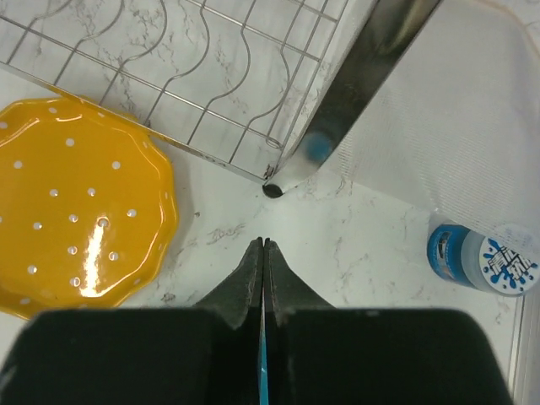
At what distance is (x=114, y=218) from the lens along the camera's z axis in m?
0.296

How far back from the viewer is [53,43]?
30.9cm

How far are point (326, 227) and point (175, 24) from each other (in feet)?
0.817

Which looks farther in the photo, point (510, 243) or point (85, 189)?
point (85, 189)

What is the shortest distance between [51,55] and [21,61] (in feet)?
0.087

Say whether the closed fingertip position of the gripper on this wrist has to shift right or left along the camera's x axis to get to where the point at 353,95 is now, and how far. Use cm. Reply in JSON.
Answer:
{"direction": "right", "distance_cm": 3.8}

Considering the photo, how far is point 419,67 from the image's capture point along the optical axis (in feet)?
1.137

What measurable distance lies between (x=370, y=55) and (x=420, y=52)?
0.278 meters

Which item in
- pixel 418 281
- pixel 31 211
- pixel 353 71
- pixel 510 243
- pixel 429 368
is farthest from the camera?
pixel 418 281

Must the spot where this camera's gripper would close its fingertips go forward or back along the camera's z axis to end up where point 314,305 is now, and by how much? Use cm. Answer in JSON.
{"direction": "back", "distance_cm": 7.0}

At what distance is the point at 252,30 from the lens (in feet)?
1.077

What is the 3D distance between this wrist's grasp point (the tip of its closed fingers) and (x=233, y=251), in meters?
0.173

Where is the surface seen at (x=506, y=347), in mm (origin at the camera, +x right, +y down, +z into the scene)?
(250, 151, 343)

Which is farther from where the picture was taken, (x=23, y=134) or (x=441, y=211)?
(x=441, y=211)

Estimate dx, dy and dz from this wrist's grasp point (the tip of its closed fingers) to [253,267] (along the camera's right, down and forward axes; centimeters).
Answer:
(-0.3, 0.1, -3.8)

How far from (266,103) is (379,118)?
0.118 m

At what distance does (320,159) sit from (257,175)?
0.484 ft

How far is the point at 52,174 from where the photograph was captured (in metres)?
0.293

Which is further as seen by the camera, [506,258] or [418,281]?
[418,281]

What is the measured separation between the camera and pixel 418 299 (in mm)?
335

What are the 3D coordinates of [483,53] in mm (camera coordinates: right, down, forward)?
(234, -163, 356)

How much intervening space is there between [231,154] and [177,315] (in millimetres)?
295

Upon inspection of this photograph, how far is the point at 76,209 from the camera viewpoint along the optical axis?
293 millimetres

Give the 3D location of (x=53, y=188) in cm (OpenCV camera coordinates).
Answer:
(-19.2, -1.3, 29.2)

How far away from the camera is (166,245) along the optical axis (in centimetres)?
28.6

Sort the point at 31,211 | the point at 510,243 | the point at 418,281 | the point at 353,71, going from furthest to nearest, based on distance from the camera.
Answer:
the point at 418,281
the point at 31,211
the point at 510,243
the point at 353,71

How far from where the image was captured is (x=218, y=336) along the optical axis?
39 mm
